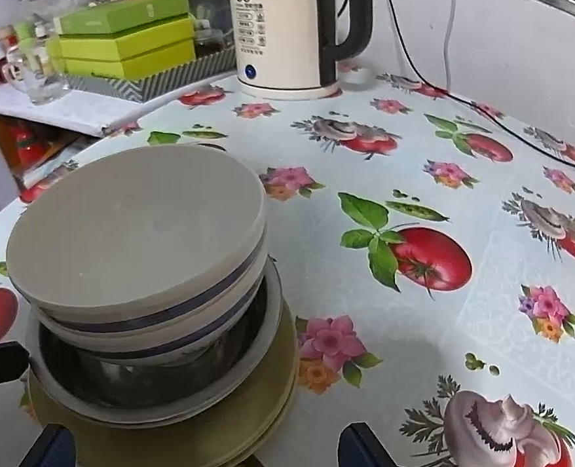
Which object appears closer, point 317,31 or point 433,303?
point 433,303

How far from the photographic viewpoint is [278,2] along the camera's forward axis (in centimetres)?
44.2

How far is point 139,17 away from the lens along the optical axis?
0.525m

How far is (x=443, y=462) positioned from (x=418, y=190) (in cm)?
24.4

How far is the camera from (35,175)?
876 mm

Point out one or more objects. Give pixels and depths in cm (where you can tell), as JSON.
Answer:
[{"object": "white-rimmed metal bowl", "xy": [140, 386]}, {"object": "plain white dish", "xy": [133, 223], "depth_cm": 16.8}, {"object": "olive plate", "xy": [258, 419], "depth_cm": 17.1}]

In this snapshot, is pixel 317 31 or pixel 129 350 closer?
pixel 129 350

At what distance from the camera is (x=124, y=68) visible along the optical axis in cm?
53.9

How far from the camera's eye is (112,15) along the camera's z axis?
0.494m

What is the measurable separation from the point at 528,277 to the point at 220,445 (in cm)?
26.7

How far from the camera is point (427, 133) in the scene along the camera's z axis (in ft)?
1.522

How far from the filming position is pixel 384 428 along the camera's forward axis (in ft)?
0.635

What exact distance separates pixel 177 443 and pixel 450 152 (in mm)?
406

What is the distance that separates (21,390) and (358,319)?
223 mm

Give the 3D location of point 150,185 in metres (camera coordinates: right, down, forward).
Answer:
(-0.063, -0.024, 0.182)

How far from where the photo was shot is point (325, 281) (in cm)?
27.3

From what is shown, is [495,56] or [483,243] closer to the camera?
[483,243]

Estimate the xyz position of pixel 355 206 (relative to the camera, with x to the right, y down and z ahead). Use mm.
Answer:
(58, -24, 339)
